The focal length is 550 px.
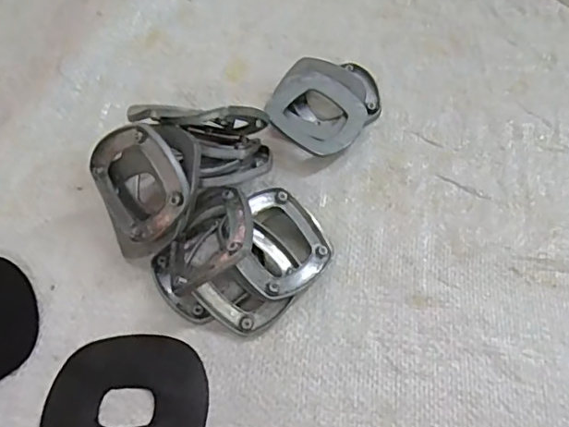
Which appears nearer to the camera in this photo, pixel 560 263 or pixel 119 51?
pixel 560 263

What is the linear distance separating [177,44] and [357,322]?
0.251 meters

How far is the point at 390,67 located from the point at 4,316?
305 mm

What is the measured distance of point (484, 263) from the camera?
32.8cm

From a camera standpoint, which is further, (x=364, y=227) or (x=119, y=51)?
(x=119, y=51)

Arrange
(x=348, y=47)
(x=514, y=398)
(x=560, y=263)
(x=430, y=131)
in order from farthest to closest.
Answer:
(x=348, y=47) > (x=430, y=131) > (x=560, y=263) > (x=514, y=398)

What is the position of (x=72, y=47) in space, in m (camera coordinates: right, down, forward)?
(-0.153, -0.120, 0.408)

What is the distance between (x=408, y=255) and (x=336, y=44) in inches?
7.23

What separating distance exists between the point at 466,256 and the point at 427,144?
0.286 feet

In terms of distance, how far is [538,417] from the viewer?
0.285m

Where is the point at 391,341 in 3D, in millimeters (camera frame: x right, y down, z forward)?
(61, 73, 308)

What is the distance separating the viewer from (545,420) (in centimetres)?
28.4

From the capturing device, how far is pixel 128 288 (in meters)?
0.328

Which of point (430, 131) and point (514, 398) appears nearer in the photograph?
point (514, 398)

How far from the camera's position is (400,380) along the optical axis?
29.8cm

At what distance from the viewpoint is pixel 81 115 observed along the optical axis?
386 millimetres

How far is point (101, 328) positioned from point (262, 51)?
0.233m

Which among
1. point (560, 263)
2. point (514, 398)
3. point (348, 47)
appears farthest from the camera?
point (348, 47)

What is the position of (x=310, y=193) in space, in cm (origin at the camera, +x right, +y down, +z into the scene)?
(1.7, -1.3, 35.5)

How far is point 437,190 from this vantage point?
35.6cm

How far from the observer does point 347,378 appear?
11.74 inches

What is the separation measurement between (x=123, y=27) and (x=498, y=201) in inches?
11.80

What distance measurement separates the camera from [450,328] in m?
0.311
